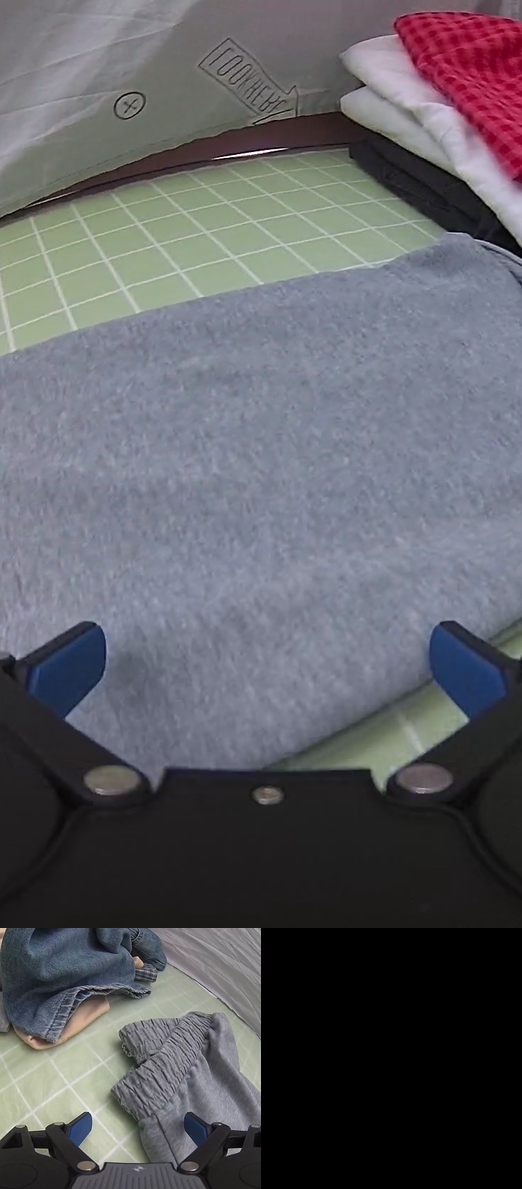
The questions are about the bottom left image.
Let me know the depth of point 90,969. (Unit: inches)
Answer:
7.2 inches.
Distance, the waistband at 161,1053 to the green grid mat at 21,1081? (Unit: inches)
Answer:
5.7 inches.
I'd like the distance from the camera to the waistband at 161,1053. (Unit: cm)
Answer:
17.2 centimetres.
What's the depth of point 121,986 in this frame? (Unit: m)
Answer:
0.216 metres.
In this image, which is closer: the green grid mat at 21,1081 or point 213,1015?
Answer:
The green grid mat at 21,1081.
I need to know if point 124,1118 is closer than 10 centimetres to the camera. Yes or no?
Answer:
No.
